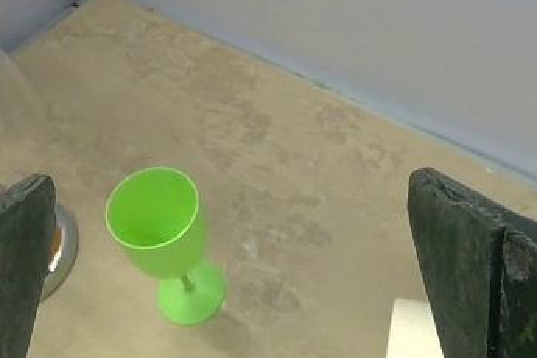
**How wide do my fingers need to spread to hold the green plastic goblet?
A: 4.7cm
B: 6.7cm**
B: 6.7cm

